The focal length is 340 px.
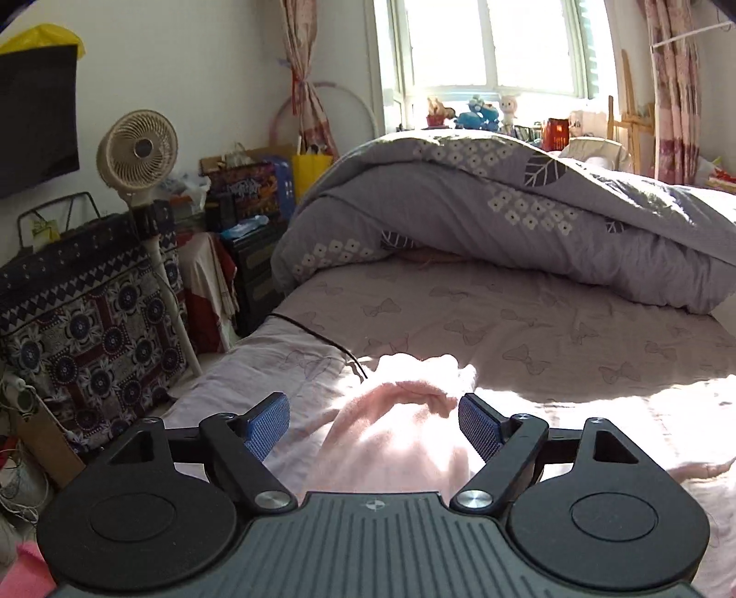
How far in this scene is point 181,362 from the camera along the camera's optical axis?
111.3 centimetres

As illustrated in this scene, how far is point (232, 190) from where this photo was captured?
4.193ft

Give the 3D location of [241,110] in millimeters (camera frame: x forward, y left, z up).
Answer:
(1569, 752, 1144)

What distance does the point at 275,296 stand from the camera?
5.161ft

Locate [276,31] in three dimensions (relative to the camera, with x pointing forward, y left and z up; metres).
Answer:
(1.512, 0.612, 1.745)

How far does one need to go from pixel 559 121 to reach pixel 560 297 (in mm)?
1759

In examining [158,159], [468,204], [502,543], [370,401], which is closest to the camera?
[502,543]

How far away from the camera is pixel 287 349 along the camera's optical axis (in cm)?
33.8

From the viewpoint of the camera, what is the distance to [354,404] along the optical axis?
25.2 cm

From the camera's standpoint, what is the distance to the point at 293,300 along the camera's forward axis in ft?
1.44

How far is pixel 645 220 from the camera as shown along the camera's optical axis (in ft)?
1.32

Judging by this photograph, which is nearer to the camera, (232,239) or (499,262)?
(499,262)

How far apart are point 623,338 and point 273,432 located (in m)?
0.40

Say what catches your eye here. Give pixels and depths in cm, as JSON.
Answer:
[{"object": "cuff", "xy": [414, 391], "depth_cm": 27.0}, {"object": "lilac sheet", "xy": [552, 331], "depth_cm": 35.3}]

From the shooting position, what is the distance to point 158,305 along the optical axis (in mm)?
986

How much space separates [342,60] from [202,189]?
1.21 meters

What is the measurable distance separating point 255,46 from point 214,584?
7.528 ft
